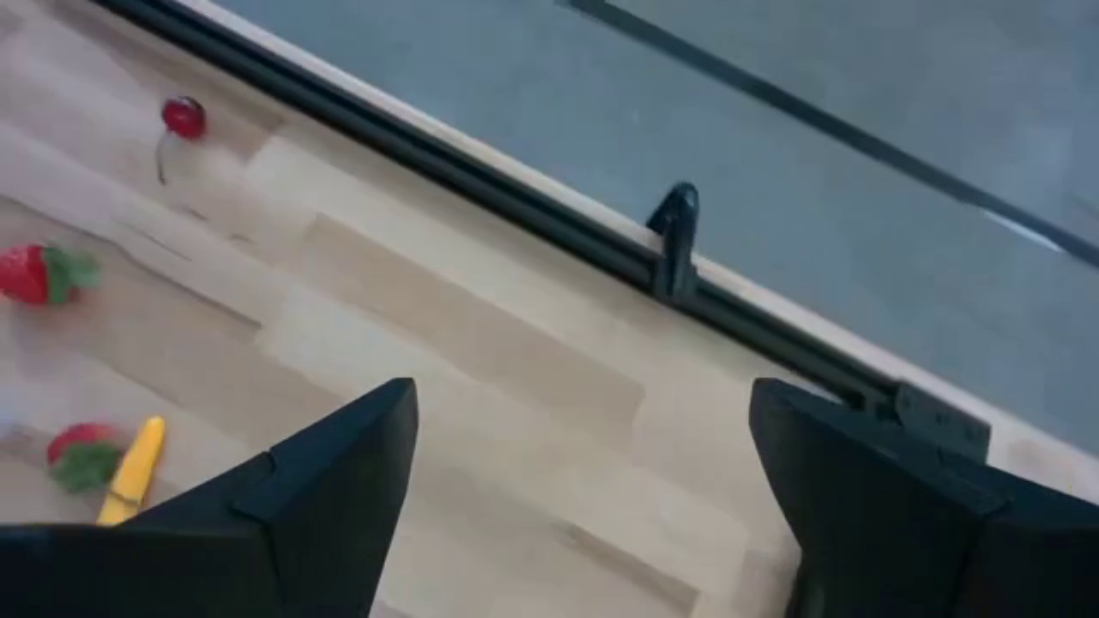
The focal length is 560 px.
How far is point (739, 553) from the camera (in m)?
0.309
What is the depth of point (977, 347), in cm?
143.5
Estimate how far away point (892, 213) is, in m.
1.541
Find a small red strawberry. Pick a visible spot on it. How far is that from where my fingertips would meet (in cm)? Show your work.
Where the fingertips would meet: pixel (602, 403), depth ≈ 10.9 cm
Small red strawberry: pixel (43, 273), depth ≈ 28.0 cm
Ahead = object depth - fingertip depth = 28.0 - 10.9 = 17.1 cm
Right of the fingertips ≈ -26.6 cm
Down from the fingertips ≈ -3.6 cm
Distance = √(ahead² + right² + down²) = √(17.1² + (-26.6)² + (-3.6)²) = 31.8 cm
